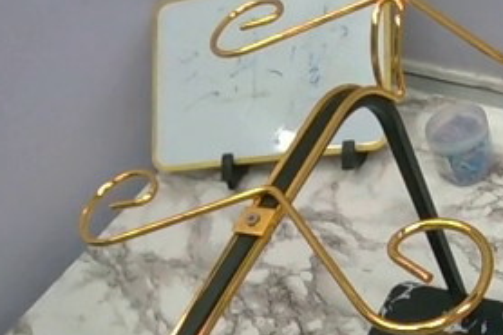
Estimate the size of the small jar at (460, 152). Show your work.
Real size ≈ 7.9 cm
Edge pixels: (453, 103), (465, 185)
Size in the image = √((465 − 453)² + (185 − 103)²) = 83 px
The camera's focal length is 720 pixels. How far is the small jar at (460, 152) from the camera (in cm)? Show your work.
Distance from the camera = focal length × real size ÷ size in the image = 720 × 7.9 ÷ 83 = 68.5 cm
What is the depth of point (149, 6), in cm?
86.2
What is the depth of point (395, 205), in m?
0.710
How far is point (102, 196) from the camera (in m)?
0.868
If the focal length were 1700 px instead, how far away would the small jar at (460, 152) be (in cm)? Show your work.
Distance from the camera = focal length × real size ÷ size in the image = 1700 × 7.9 ÷ 83 = 161.8 cm
